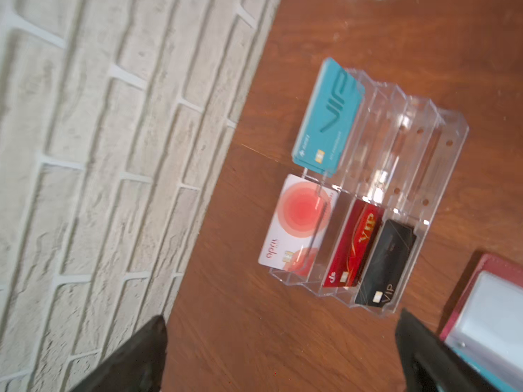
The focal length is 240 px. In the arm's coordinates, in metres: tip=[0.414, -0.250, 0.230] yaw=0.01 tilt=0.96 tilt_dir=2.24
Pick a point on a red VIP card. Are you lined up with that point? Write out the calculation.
Red VIP card: pixel (363, 223)
Going straight down, the gripper lands at: (409, 279)
Offset right in the image ≈ -0.023 m
Offset up in the image ≈ 0.051 m
Image right, in the arm's axes = (cos(yaw), sin(yaw)) = (cos(0.01), sin(0.01)) = (1.000, 0.010)
Image up, in the arm's axes = (-sin(yaw), cos(yaw)) = (-0.010, 1.000)
Move = offset right × image right + offset up × image up = -0.023 × (1.000, 0.010) + 0.051 × (-0.010, 1.000) = (-0.024, 0.051) m
Target = tip + move = (0.414, -0.250) + (-0.024, 0.051) = (0.390, -0.199) m
Distance to move = √((-0.024)² + 0.051²) = 0.056 m
Lined up (within 0.02 m)? 0.056 ≥ 0.02, so no
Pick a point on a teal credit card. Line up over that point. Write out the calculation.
Teal credit card: pixel (336, 96)
Going straight down, the gripper lands at: (409, 279)
Offset right in the image ≈ -0.018 m
Offset up in the image ≈ 0.158 m
Image right, in the arm's axes = (cos(yaw), sin(yaw)) = (cos(0.01), sin(0.01)) = (1.000, 0.010)
Image up, in the arm's axes = (-sin(yaw), cos(yaw)) = (-0.010, 1.000)
Move = offset right × image right + offset up × image up = -0.018 × (1.000, 0.010) + 0.158 × (-0.010, 1.000) = (-0.020, 0.158) m
Target = tip + move = (0.414, -0.250) + (-0.020, 0.158) = (0.394, -0.092) m
Distance to move = √((-0.020)² + 0.158²) = 0.159 m
Lined up to begin with (within 0.02 m)? 0.159 ≥ 0.02, so no
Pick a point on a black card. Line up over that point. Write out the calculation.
Black card: pixel (395, 238)
Going straight down, the gripper lands at: (409, 279)
Offset right in the image ≈ -0.001 m
Offset up in the image ≈ 0.038 m
Image right, in the arm's axes = (cos(yaw), sin(yaw)) = (cos(0.01), sin(0.01)) = (1.000, 0.010)
Image up, in the arm's axes = (-sin(yaw), cos(yaw)) = (-0.010, 1.000)
Move = offset right × image right + offset up × image up = -0.001 × (1.000, 0.010) + 0.038 × (-0.010, 1.000) = (-0.001, 0.038) m
Target = tip + move = (0.414, -0.250) + (-0.001, 0.038) = (0.413, -0.212) m
Distance to move = √((-0.001)² + 0.038²) = 0.038 m
Lined up to begin with (within 0.02 m)? 0.038 ≥ 0.02, so no
